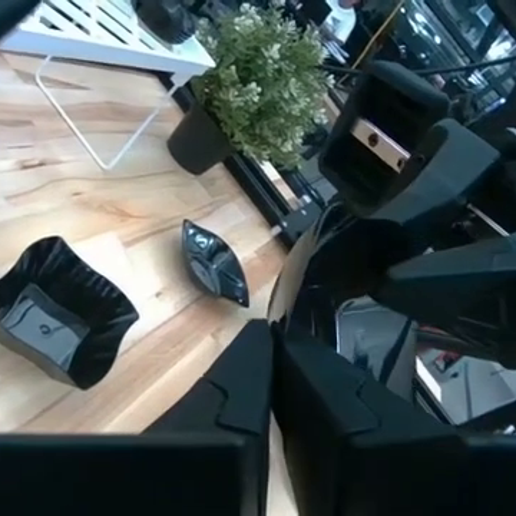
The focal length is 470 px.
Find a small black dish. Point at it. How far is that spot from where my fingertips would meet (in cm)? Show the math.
Where the fingertips would meet: pixel (274, 343), depth ≈ 11.0 cm
Small black dish: pixel (60, 314), depth ≈ 33.6 cm
Forward = object depth - fingertip depth = 33.6 - 11.0 = 22.6 cm
Right of the fingertips ≈ -13.4 cm
Down from the fingertips ≈ 1.9 cm
Straight-line distance = √(forward² + right² + down²) = √(22.6² + (-13.4)² + 1.9²) = 26.3 cm
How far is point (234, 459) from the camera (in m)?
0.035
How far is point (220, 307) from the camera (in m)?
0.501
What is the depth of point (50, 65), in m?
0.532
